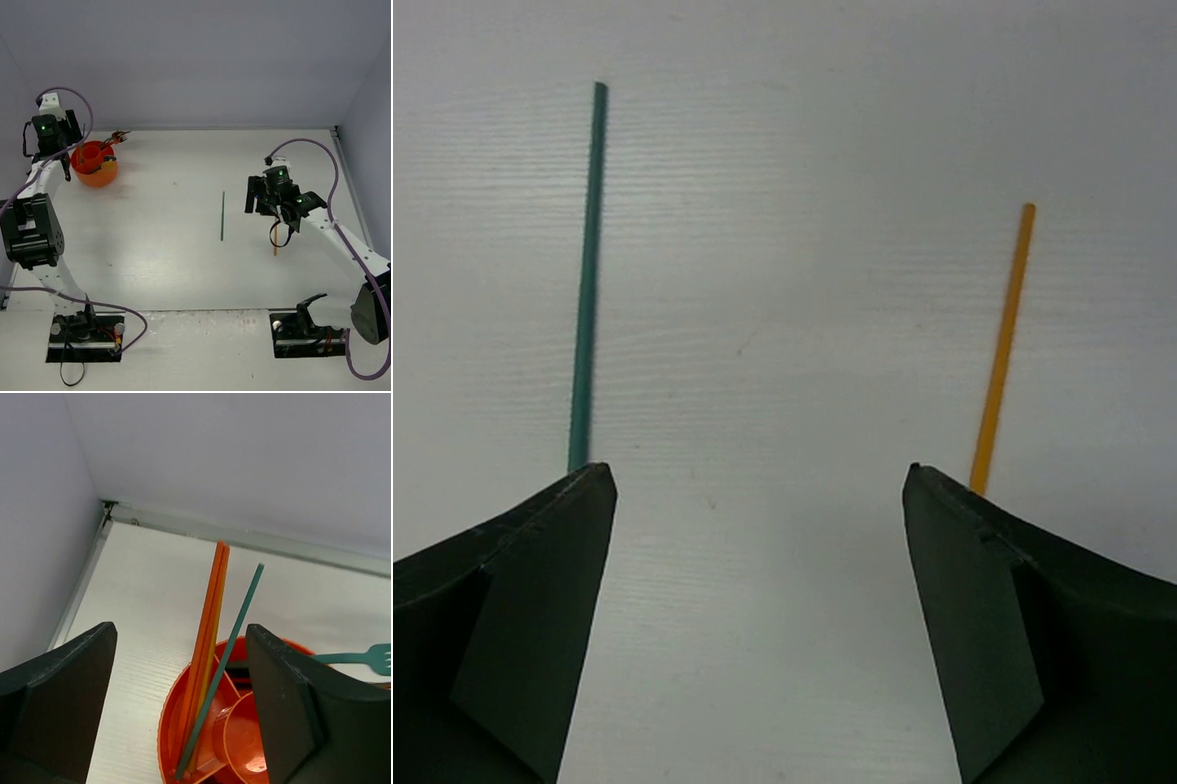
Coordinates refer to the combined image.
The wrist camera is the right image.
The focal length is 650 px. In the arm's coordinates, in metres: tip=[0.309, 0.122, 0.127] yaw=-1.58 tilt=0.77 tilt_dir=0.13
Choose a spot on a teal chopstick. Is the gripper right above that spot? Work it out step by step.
Teal chopstick: at (584, 279)
Where the gripper would land: (800, 410)
Error right in the picture: about -0.093 m
Error up in the picture: about 0.057 m
Picture right, in the arm's axes = (cos(yaw), sin(yaw)) = (cos(-1.58), sin(-1.58)) = (-0.009, -1.000)
Picture up, in the arm's axes = (-sin(yaw), cos(yaw)) = (1.000, -0.009)
Move = error right * picture right + error up * picture up = -0.093 * (-0.009, -1.000) + 0.057 * (1.000, -0.009) = (0.058, 0.092) m
New position = tip + move = (0.309, 0.122) + (0.058, 0.092) = (0.367, 0.214) m
Length of the move = sqrt(0.058^2 + 0.092^2) = 0.109 m
Lined up (within 0.02 m)? 0.109 >= 0.02, so no
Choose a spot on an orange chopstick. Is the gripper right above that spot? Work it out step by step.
Orange chopstick: at (1004, 350)
Where the gripper would land: (800, 410)
Error right in the picture: about 0.082 m
Error up in the picture: about 0.026 m
Picture right, in the arm's axes = (cos(yaw), sin(yaw)) = (cos(-1.58), sin(-1.58)) = (-0.009, -1.000)
Picture up, in the arm's axes = (-sin(yaw), cos(yaw)) = (1.000, -0.009)
Move = error right * picture right + error up * picture up = 0.082 * (-0.009, -1.000) + 0.026 * (1.000, -0.009) = (0.025, -0.082) m
New position = tip + move = (0.309, 0.122) + (0.025, -0.082) = (0.334, 0.040) m
Length of the move = sqrt(0.025^2 + (-0.082)^2) = 0.086 m
Lined up (within 0.02 m)? 0.086 >= 0.02, so no
